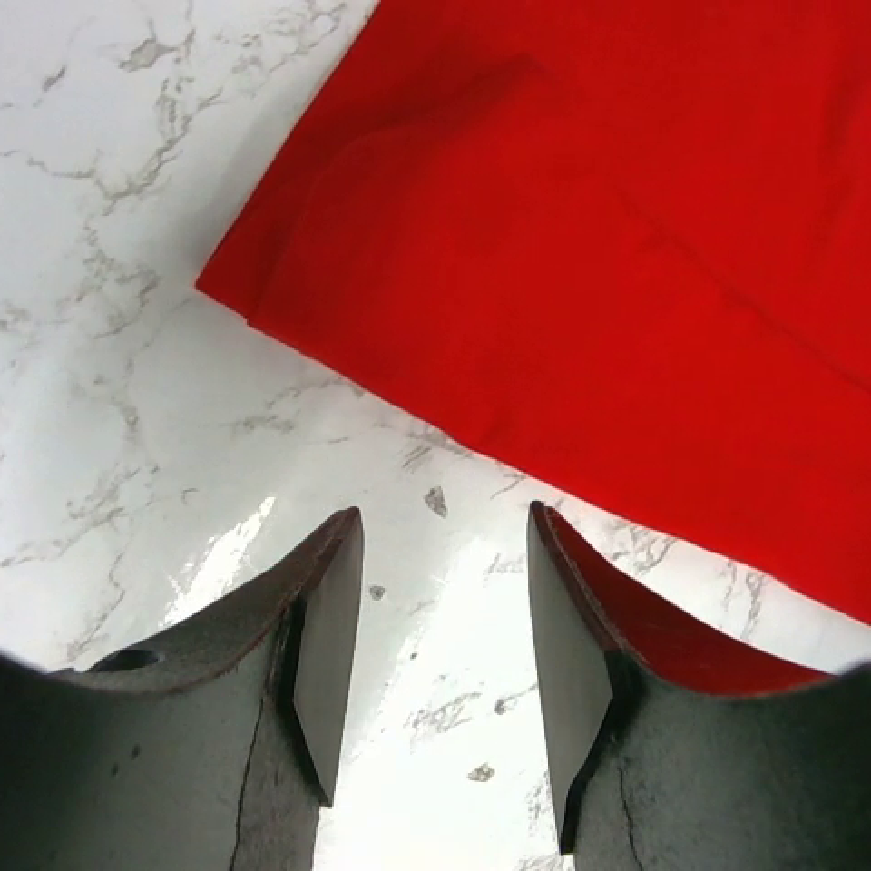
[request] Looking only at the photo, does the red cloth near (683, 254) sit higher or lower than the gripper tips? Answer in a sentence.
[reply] The red cloth near (683, 254) is higher in the photo.
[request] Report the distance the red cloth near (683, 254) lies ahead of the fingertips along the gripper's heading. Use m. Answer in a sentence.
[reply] The fingertips would draw level with the red cloth near (683, 254) after a forward move of 0.136m.
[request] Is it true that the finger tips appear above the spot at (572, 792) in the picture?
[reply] Yes.
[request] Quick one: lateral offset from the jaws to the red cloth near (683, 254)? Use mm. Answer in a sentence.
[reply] The side offset from the fingertips to the red cloth near (683, 254) works out to 88mm to the right.
